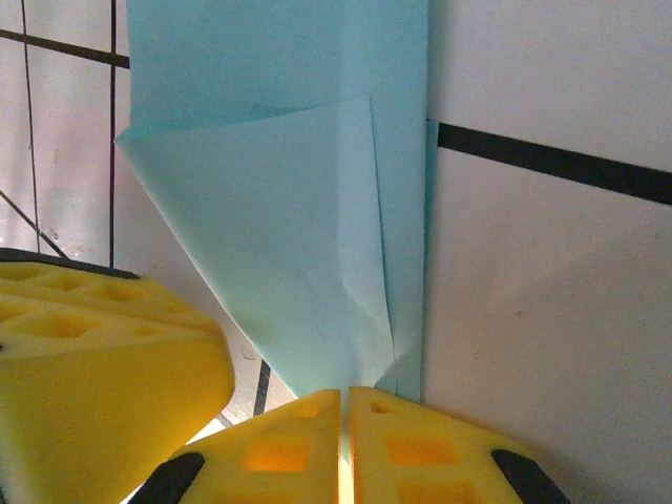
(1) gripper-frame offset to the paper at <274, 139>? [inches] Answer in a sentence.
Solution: Reaching the paper means the fingers travel 0.6 inches to the left, 2.1 inches up and 1.2 inches forward.
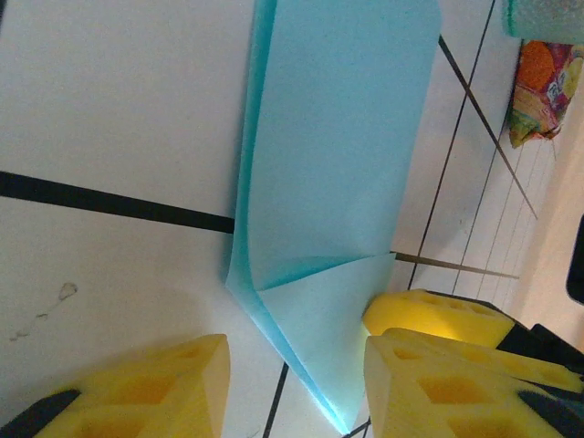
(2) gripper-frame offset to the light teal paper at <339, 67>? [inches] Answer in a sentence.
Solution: Reaching the light teal paper means the fingers travel 0.5 inches to the right, 2.6 inches up and 2.1 inches forward.
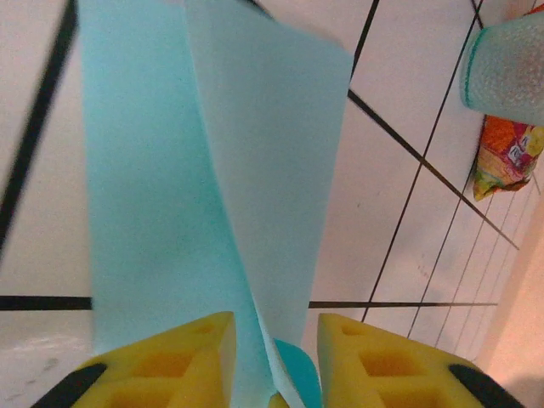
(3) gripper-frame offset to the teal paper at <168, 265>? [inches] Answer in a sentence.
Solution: Reaching the teal paper at <168, 265> means the fingers travel 1.4 inches to the left, 0.2 inches up and 0.8 inches forward.
